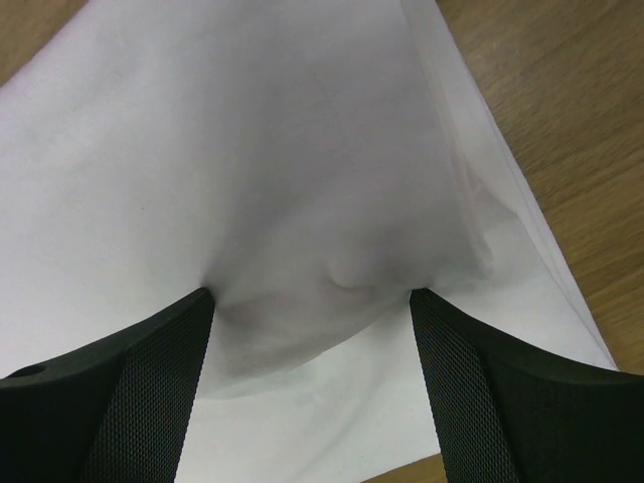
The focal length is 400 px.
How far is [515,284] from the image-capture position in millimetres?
146

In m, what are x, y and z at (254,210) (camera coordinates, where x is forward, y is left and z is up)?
(0.129, 0.023, 0.011)

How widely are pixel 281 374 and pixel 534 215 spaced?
4.66 inches

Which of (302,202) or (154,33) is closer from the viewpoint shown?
(154,33)

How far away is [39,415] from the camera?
0.060m

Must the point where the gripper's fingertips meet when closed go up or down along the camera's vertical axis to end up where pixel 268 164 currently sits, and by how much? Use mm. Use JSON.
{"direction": "up", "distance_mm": 44}

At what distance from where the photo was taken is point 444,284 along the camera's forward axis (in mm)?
144

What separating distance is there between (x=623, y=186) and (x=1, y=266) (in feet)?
0.716

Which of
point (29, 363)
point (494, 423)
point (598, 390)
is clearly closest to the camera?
point (598, 390)

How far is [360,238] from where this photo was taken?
133mm

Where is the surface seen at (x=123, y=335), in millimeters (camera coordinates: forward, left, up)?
(99, 51, -23)

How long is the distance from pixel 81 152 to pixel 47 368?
71 mm

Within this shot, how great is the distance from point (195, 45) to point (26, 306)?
0.126 meters

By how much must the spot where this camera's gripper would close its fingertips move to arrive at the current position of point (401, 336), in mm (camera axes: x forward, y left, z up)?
(10, -37, -18)

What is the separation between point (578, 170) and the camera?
0.123 meters

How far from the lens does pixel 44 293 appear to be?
0.151 metres

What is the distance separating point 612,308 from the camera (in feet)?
0.507

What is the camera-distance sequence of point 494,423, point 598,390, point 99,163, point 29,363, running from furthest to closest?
point 29,363 → point 99,163 → point 494,423 → point 598,390

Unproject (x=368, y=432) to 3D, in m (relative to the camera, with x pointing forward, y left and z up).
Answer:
(0.196, -0.022, -0.094)

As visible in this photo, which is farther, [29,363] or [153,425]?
[29,363]

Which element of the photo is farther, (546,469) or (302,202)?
(302,202)

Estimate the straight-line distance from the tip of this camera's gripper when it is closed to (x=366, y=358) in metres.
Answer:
0.041

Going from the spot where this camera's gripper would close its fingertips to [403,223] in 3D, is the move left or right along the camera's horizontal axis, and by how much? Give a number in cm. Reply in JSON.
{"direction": "right", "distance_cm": 3.2}

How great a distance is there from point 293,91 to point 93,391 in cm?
8.6

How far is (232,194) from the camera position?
0.412ft

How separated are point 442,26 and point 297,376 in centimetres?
14.2

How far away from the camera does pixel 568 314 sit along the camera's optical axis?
0.156 meters
